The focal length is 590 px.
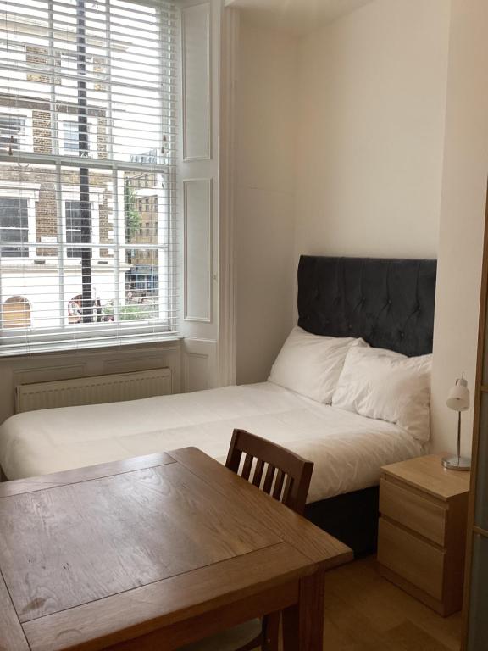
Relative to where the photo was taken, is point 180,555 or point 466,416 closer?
point 180,555

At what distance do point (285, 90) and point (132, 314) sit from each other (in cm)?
178

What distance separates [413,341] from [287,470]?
62.5 inches

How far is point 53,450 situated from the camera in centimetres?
250

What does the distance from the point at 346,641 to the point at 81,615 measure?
1380 millimetres

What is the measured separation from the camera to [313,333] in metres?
3.75

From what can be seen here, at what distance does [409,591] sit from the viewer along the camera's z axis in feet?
7.95

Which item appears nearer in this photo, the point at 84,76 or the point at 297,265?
the point at 84,76

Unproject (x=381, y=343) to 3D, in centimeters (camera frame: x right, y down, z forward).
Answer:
(76, 10, 323)

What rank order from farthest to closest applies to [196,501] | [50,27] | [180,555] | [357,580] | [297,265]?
[297,265]
[50,27]
[357,580]
[196,501]
[180,555]

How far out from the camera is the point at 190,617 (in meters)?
1.12

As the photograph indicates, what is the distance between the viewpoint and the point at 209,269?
369cm

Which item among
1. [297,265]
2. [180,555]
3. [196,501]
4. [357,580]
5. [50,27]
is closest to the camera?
[180,555]

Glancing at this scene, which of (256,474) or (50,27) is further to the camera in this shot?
(50,27)

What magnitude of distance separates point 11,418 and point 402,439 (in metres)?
1.91

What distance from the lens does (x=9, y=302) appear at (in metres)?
3.27

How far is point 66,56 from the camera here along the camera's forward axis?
332cm

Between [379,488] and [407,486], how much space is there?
0.82 ft

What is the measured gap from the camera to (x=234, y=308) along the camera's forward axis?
12.2 ft

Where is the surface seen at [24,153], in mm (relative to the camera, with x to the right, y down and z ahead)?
(-1211, -949, 3256)

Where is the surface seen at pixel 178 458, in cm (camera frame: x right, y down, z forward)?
(-21, 43, 189)

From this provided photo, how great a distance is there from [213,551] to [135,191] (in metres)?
2.77

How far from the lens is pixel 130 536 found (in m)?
1.38
